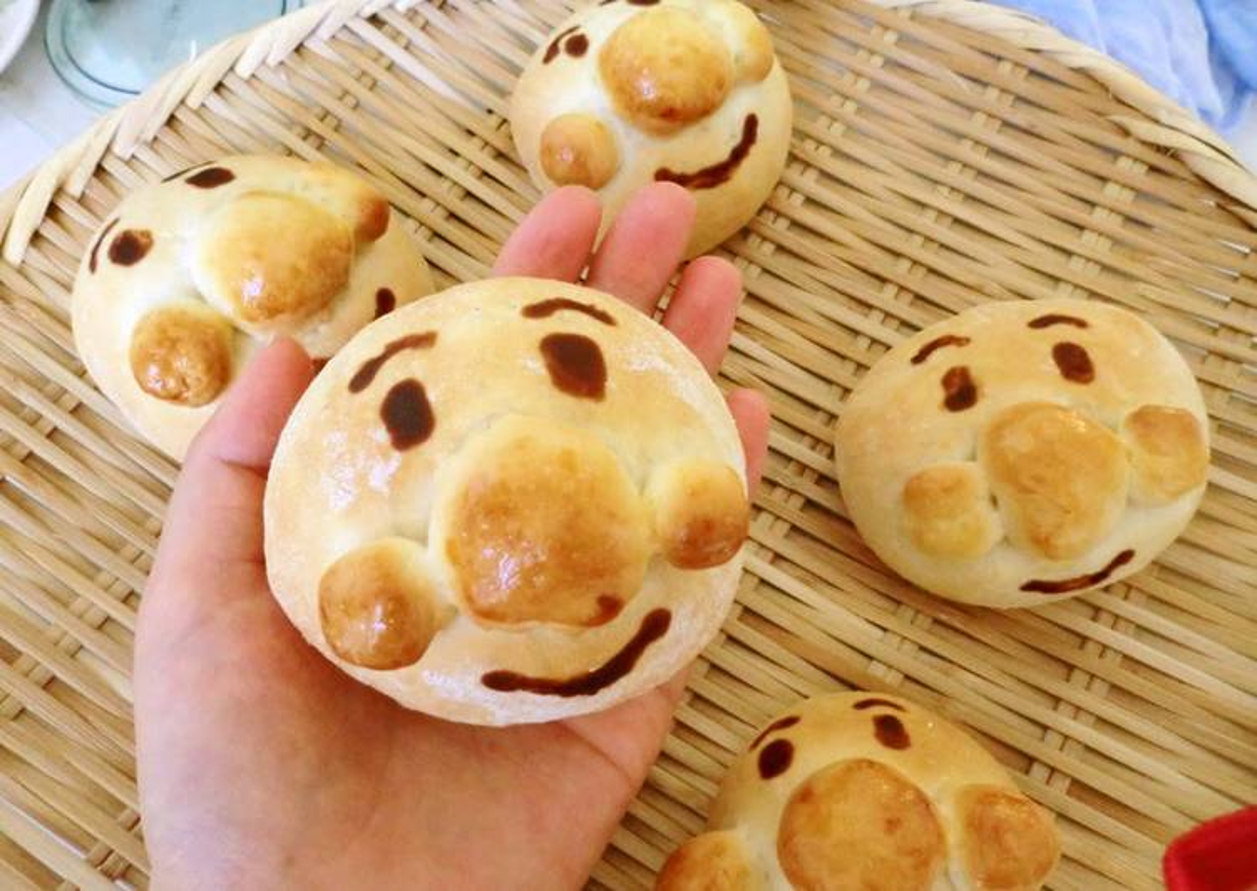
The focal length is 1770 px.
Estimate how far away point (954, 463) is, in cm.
43.5
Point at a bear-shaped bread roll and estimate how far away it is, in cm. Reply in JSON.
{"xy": [507, 503], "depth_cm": 33.4}
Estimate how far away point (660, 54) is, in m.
0.469
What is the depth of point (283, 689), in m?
0.385
